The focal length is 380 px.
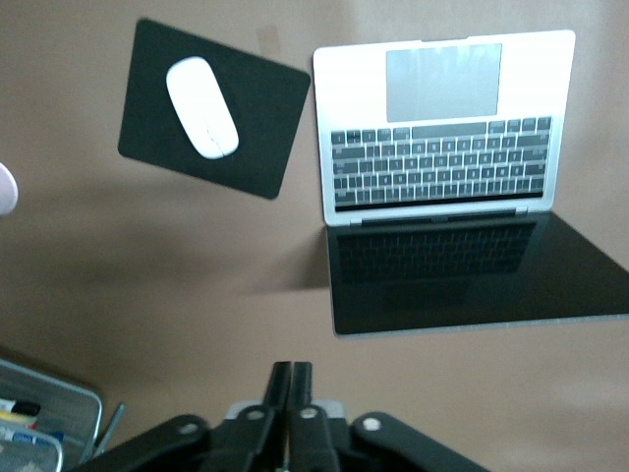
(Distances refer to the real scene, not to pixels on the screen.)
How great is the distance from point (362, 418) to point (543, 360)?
0.596 metres

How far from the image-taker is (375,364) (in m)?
0.581

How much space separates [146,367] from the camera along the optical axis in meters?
0.574

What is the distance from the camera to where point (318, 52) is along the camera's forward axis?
43.2 centimetres

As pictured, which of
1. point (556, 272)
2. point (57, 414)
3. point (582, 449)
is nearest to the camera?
point (556, 272)

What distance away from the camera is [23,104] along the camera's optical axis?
451 mm

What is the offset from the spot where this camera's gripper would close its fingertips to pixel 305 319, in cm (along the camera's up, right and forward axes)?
(-5.2, -0.8, 38.9)

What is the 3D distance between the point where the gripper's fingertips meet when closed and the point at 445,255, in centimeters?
31.0

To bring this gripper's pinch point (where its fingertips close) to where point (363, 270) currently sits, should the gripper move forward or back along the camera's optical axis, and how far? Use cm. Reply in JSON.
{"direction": "forward", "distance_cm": 25.1}

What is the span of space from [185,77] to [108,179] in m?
0.167

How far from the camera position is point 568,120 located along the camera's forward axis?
468 millimetres

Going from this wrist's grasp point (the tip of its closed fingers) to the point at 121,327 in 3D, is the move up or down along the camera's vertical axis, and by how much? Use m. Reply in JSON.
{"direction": "down", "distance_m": 0.066}

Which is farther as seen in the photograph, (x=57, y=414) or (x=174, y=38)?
(x=57, y=414)

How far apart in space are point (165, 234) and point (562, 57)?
0.534 metres

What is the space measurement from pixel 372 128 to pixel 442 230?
0.506ft

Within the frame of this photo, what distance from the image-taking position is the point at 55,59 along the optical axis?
43.6 centimetres

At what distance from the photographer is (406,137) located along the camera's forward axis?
1.528 feet

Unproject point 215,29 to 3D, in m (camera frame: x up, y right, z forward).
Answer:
(0.239, -0.115, 0.428)

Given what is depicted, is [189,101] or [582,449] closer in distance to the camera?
[189,101]

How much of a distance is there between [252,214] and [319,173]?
0.104 metres

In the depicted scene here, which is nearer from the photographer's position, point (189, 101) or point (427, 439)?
point (427, 439)

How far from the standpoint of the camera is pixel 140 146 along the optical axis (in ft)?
1.538

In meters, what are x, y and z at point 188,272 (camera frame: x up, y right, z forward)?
(-0.045, -0.179, 0.525)

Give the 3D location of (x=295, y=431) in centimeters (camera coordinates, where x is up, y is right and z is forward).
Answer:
(-5.3, -0.6, 10.5)

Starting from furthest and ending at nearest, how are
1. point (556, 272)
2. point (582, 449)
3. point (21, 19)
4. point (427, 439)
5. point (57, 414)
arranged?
point (582, 449) → point (57, 414) → point (21, 19) → point (556, 272) → point (427, 439)

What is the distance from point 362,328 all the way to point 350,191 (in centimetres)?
20.7

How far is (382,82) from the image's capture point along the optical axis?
444mm
